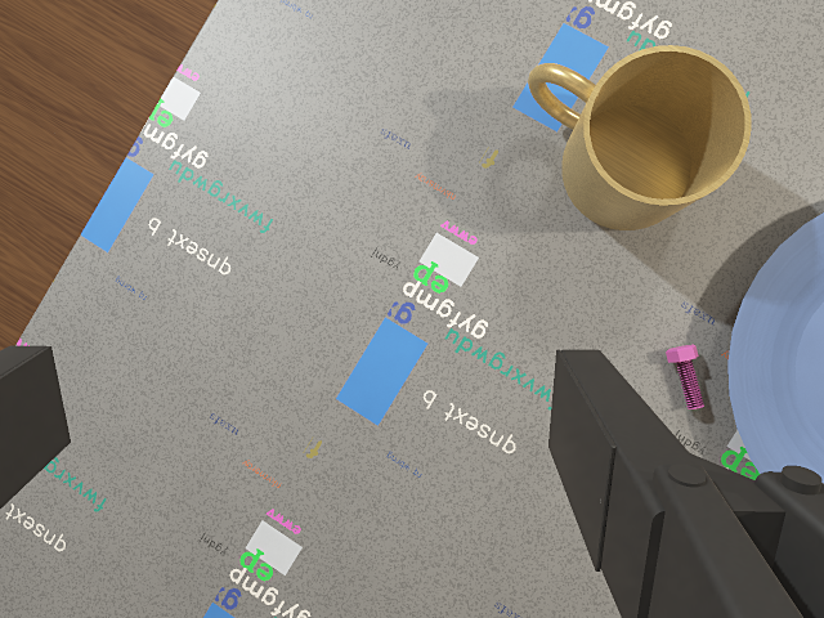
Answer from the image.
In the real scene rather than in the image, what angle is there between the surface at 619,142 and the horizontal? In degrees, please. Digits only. 0
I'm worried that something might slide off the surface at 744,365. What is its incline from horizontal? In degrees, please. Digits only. 25
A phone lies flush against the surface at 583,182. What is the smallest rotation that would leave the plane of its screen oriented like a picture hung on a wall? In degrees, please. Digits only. 0
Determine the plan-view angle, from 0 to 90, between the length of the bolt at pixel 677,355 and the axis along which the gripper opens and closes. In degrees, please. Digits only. 76
